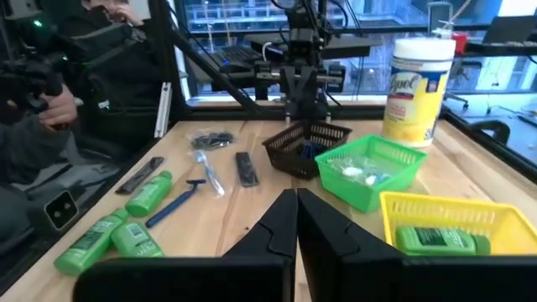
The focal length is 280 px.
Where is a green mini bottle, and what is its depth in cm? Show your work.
Location: (420, 242)
Endpoints: (396, 241), (489, 241)
Size in the image = 489 − 396 = 93 px
Actual size ≈ 10.3 cm
Depth = focal length × actual size / size in the image = 280 × 10.3 / 93 = 31.0 cm
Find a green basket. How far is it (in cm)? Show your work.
Location: (372, 147)
Endpoints: (328, 190), (420, 152)
Size in the image = √((420 − 328)² + (190 − 152)²) = 100 px
Actual size ≈ 16.5 cm
Depth = focal length × actual size / size in the image = 280 × 16.5 / 100 = 46.2 cm
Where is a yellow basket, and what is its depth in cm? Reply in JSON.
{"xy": [495, 221], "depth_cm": 32.5}
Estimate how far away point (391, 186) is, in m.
0.393
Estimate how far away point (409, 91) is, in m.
0.535
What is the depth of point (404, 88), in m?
0.542
